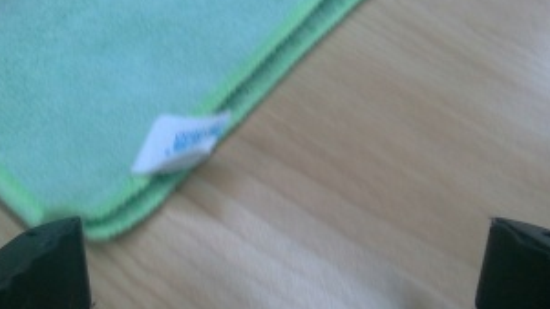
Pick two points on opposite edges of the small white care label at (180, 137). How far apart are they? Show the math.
Real size ≈ 1.7 cm
Opposite edges: (179, 118), (182, 169)
Size in pixels = sqrt((182 - 179)^2 + (169 - 118)^2) = 51 px
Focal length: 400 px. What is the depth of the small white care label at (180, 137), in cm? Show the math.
Distance from the camera = focal length * real size / size in pixels = 400 * 1.7 / 51 = 13.3 cm
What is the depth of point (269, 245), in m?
0.124
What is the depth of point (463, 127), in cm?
14.2
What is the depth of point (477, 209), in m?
0.127
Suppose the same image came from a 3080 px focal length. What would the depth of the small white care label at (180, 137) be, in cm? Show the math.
Distance from the camera = focal length * real size / size in pixels = 3080 * 1.7 / 51 = 102.7 cm
